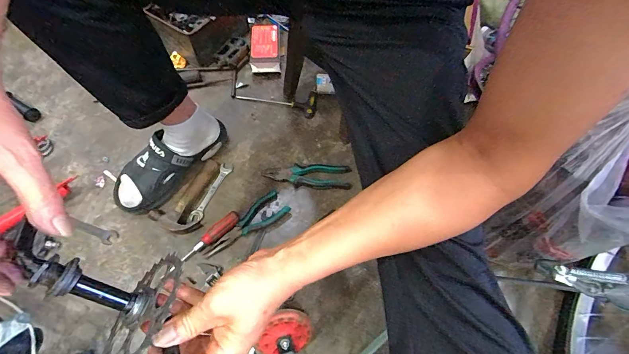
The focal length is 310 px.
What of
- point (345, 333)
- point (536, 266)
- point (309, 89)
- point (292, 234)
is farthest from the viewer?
point (309, 89)

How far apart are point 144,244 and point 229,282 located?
45.2cm

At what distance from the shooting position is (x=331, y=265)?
29.7 cm

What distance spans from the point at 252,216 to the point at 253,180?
94mm

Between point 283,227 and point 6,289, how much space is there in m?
0.47

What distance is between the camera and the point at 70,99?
0.77m

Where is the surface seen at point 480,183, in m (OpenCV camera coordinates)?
(0.148, 0.006, 0.275)

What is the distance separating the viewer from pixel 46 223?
22.5cm

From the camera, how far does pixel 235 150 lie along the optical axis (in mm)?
729

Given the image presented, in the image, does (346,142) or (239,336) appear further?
(346,142)

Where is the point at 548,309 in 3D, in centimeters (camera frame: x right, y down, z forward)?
(46.5, 26.2, 61.2)

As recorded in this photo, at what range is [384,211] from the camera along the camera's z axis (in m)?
0.29

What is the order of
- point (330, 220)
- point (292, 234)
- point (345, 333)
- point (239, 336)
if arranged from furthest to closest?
point (292, 234) → point (345, 333) → point (330, 220) → point (239, 336)

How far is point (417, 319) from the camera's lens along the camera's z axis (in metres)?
0.34

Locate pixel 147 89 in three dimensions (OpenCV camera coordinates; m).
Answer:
(-0.263, -0.137, 0.485)

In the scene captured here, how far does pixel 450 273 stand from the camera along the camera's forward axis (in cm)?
34.1

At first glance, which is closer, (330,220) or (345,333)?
(330,220)

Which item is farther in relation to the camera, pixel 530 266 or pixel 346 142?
pixel 346 142

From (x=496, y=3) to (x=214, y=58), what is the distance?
764mm

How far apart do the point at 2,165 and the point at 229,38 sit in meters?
0.75

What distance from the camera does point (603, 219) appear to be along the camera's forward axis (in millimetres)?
368

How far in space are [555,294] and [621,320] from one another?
10.1 centimetres

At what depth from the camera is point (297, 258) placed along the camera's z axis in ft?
0.97
